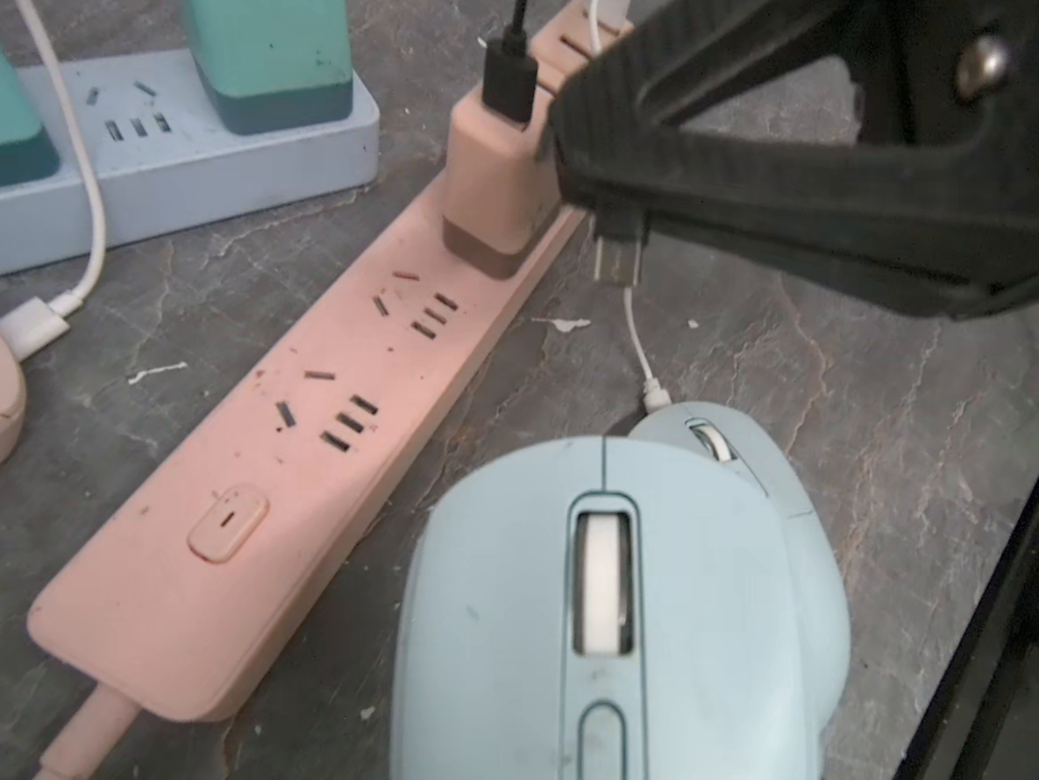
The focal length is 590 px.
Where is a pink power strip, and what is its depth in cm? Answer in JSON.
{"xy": [181, 597], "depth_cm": 13.4}
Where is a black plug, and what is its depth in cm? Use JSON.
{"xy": [509, 67], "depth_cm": 14.8}
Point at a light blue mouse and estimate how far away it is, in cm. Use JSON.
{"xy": [626, 647], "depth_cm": 7.5}
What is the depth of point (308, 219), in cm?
21.6
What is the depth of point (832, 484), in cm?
24.1
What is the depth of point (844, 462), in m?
0.247
